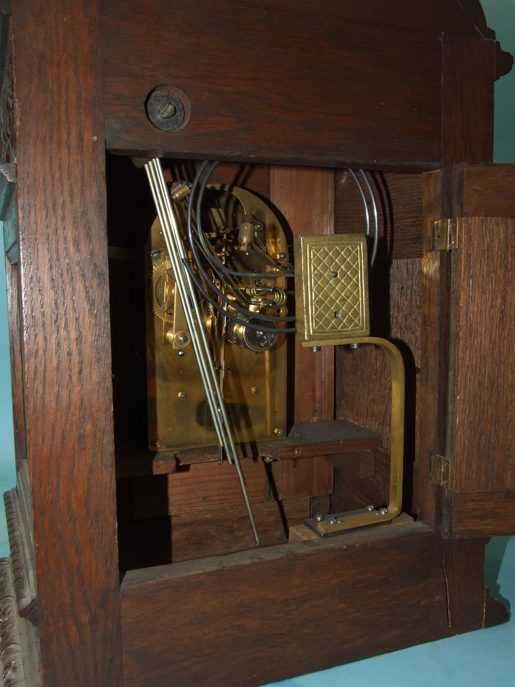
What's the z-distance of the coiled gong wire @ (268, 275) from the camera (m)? Close to 0.678 m.
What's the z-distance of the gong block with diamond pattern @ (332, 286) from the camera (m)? Close to 0.645 m.
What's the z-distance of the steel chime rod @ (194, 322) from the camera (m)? Close to 0.709 m.
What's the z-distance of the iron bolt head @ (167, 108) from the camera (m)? Close to 0.592 m.
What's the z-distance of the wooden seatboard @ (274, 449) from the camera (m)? Close to 0.758 m.
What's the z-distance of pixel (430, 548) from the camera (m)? Close to 0.682 m.
